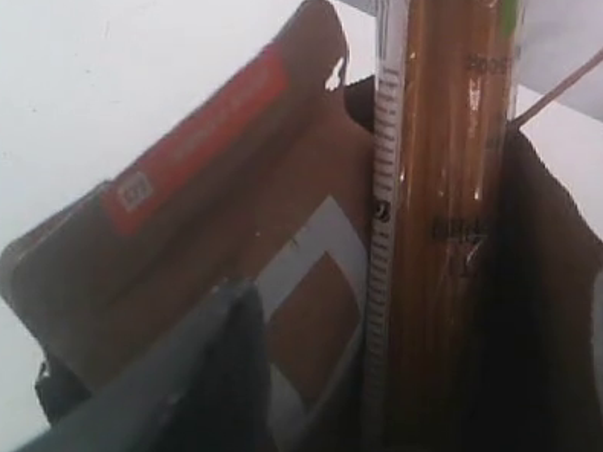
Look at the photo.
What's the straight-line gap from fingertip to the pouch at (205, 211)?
around 103 millimeters

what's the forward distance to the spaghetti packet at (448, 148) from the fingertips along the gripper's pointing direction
around 135 millimeters

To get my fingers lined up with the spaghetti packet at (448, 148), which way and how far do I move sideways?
11 millimeters right

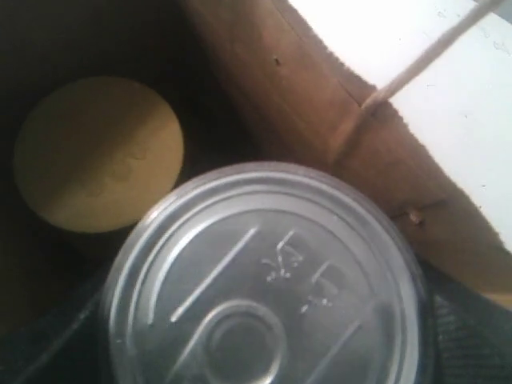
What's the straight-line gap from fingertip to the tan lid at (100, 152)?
around 131 millimeters

